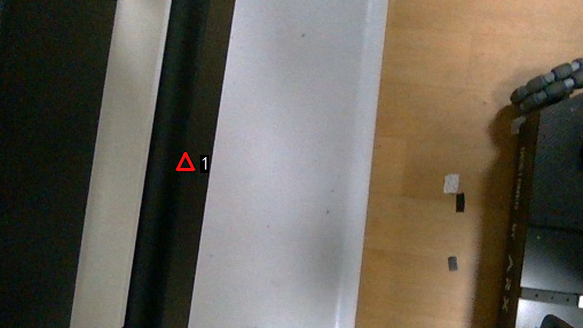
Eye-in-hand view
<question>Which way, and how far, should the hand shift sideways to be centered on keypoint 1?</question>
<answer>left by 2.9 cm</answer>
